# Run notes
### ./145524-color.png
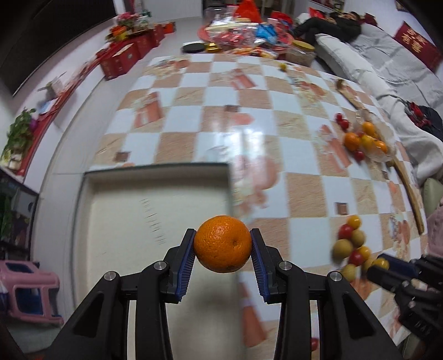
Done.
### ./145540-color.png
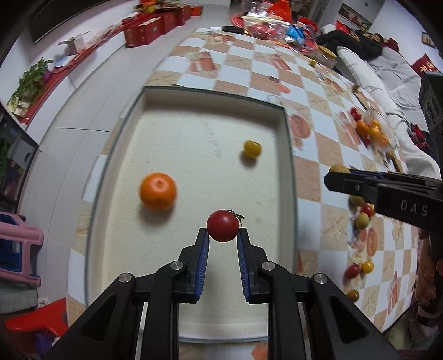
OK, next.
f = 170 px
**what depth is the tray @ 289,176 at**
About 19.0 centimetres.

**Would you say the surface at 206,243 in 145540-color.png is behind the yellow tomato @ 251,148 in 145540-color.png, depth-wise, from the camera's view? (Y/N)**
N.

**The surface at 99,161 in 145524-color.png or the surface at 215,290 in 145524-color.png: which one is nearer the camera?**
The surface at 215,290 in 145524-color.png.

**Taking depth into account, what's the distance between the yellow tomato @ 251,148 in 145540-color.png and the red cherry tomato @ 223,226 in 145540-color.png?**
About 11.8 centimetres.

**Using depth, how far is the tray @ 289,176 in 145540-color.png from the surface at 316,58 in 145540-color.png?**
About 87.4 centimetres.

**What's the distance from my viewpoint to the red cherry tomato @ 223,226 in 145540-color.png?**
About 11.1 centimetres.

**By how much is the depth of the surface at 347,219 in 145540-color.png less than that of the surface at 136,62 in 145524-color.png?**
120.8 centimetres.

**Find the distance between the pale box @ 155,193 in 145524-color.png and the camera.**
About 20.9 centimetres.

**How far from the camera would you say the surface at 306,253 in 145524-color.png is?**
About 18.7 centimetres.

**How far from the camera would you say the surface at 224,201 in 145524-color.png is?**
About 21.0 centimetres.

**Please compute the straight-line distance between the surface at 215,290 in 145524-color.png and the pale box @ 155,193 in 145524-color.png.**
About 13.8 centimetres.

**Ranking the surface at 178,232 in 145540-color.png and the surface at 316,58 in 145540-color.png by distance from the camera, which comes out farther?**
The surface at 316,58 in 145540-color.png.

